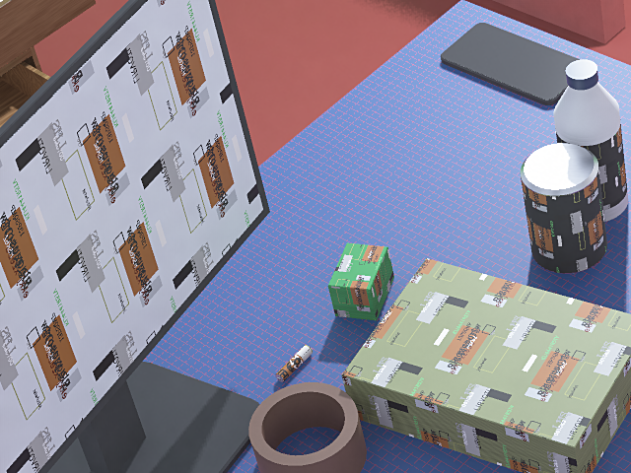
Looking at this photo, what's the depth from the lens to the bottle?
It's roughly 1.94 metres from the lens.

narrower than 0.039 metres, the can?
Nope.

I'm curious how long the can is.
I make the can about 0.13 metres.

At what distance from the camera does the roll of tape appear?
Its depth is about 1.87 metres.

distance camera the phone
It's 2.21 metres away.

